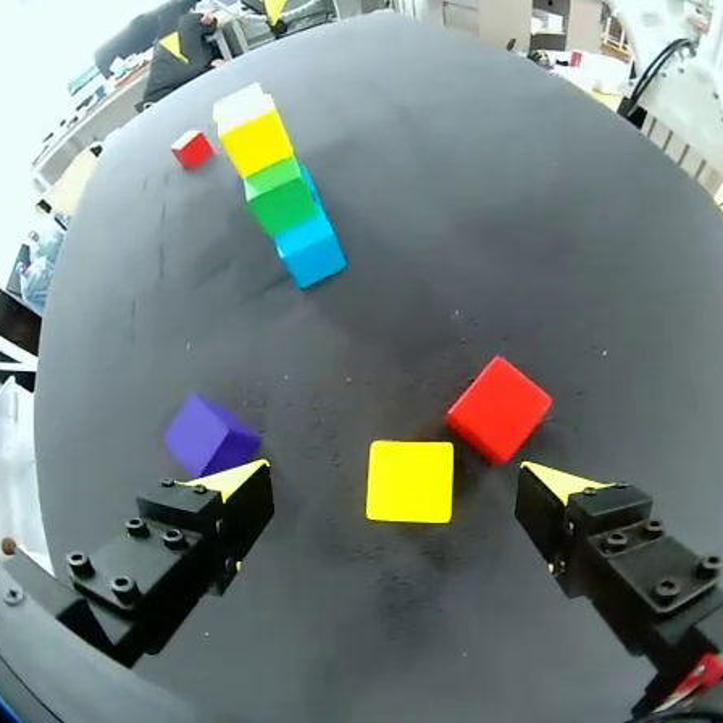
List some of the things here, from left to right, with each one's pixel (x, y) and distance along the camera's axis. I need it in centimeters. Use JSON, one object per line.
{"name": "red cube", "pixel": [191, 150], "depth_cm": 26.0}
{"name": "purple cube", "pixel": [205, 438], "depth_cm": 13.3}
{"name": "yellow cube", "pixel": [254, 136], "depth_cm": 13.5}
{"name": "green cube", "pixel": [278, 196], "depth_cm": 14.9}
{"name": "blue cube", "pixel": [312, 252], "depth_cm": 17.1}
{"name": "yellow cube", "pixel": [407, 481], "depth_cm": 11.8}
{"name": "red cube", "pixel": [501, 409], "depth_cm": 12.5}

